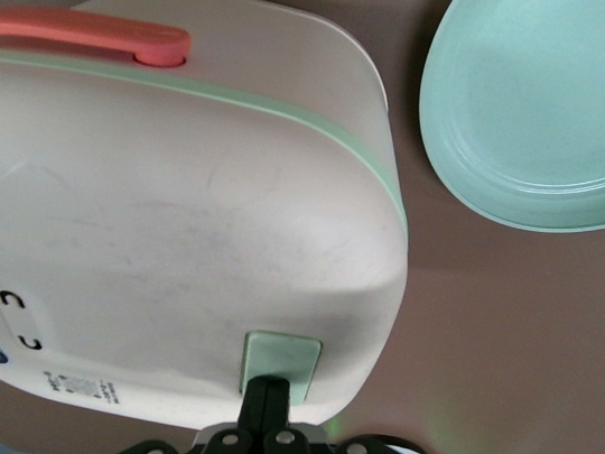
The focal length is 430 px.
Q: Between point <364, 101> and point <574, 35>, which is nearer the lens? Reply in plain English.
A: Of point <364, 101> and point <574, 35>, the one nearer the lens is point <364, 101>.
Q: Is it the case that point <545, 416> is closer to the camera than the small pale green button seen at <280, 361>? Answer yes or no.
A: No.
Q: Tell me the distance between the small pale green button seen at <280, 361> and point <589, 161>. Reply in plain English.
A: The actual distance between the small pale green button seen at <280, 361> and point <589, 161> is close to 251 mm.
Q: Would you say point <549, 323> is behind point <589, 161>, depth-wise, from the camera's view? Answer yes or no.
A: Yes.
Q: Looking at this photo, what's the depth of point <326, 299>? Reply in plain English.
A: Point <326, 299> has a depth from the camera of 130 mm.
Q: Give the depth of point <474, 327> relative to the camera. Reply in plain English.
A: Along the camera's viewing axis, point <474, 327> is 402 mm out.
